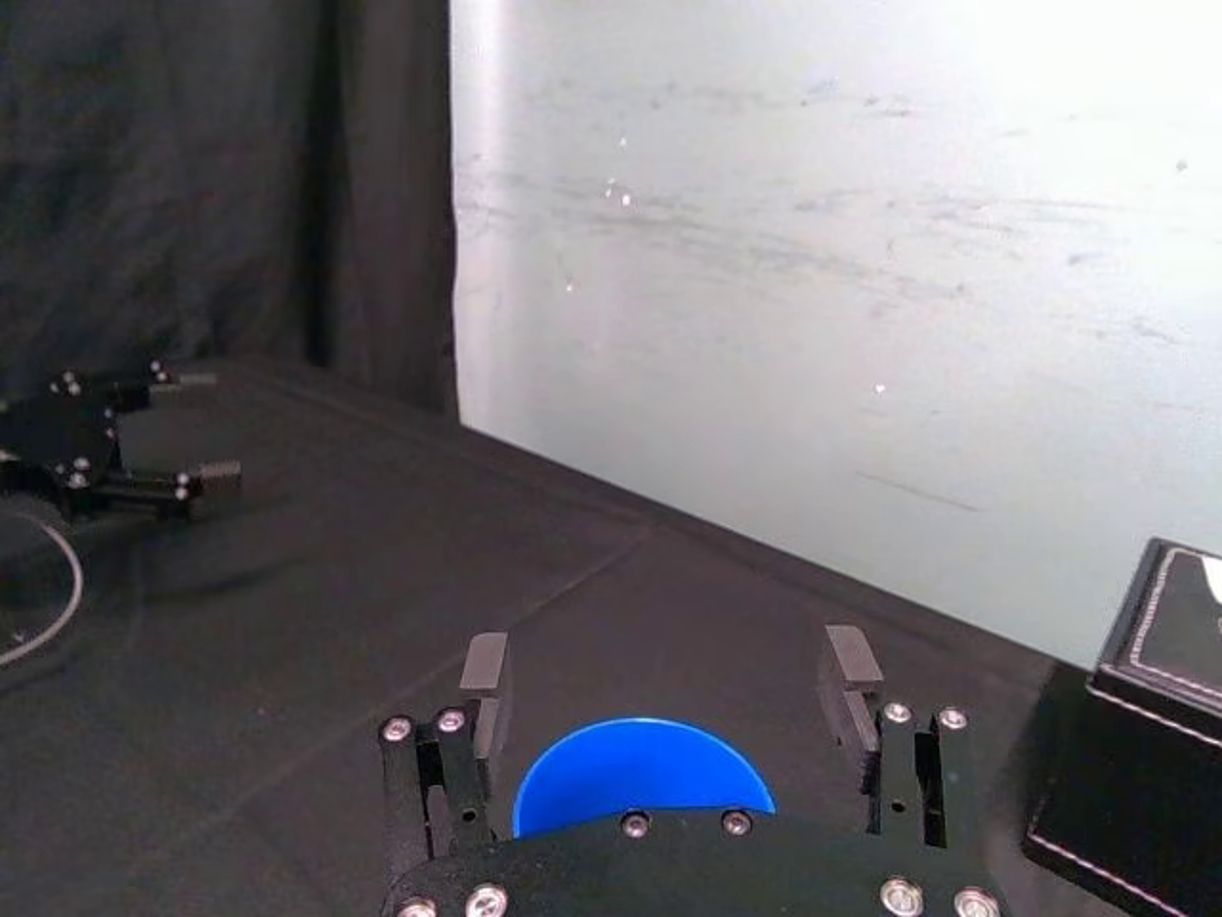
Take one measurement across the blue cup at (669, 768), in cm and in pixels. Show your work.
True span ≈ 5.9 cm
Edges: (523, 782), (748, 761)
Span in pixels = √((748 - 523)² + (782 - 761)²) = 226 px
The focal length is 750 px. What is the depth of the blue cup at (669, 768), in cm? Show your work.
Depth = focal length × true span / span in pixels = 750 × 5.9 / 226 = 19.6 cm
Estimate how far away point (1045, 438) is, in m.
0.613
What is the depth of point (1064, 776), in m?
0.274
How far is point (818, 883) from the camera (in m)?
0.113
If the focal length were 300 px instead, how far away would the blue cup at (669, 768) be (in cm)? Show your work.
Depth = focal length × true span / span in pixels = 300 × 5.9 / 226 = 7.8 cm
